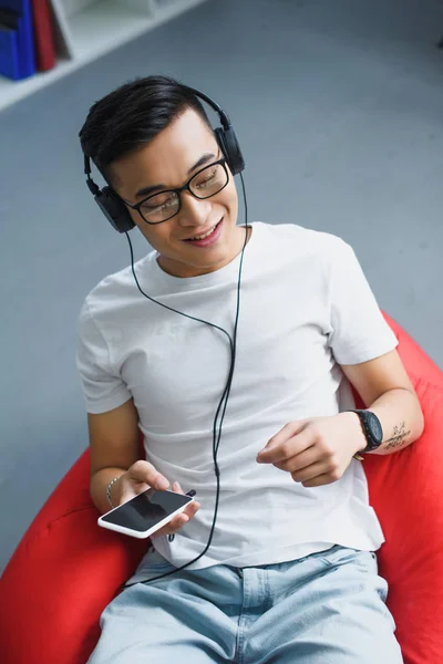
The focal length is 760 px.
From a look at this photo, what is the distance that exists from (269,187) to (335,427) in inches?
60.2

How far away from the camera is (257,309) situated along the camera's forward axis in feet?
4.02

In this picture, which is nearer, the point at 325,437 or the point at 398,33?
the point at 325,437

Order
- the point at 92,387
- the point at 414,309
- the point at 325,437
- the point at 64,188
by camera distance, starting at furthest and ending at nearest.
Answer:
1. the point at 64,188
2. the point at 414,309
3. the point at 92,387
4. the point at 325,437

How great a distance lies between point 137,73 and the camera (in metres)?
3.10

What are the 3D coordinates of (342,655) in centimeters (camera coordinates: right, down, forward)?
(16, 43, 101)

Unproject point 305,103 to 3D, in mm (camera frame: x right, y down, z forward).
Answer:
(311, -850, 2836)

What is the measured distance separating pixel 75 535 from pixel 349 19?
2.71 meters

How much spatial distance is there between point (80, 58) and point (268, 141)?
1.07 m

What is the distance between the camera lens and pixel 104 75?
3.15 meters

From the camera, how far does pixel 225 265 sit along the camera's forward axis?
1.25 m

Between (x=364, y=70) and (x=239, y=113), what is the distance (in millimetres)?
538

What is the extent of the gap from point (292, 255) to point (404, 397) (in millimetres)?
292

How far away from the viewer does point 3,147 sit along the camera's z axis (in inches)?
113

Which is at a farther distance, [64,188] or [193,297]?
[64,188]

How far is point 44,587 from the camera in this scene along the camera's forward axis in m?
1.27

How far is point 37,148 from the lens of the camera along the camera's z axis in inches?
112

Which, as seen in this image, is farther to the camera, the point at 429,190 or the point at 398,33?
the point at 398,33

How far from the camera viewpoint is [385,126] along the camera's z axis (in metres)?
2.66

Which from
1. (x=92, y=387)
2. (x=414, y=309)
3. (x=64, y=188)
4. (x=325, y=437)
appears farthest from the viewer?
(x=64, y=188)

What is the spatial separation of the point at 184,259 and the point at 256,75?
2050 millimetres

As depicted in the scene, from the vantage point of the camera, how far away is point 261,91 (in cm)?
294

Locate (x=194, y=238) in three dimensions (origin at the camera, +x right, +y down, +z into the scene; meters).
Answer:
(-0.04, -0.14, 1.17)
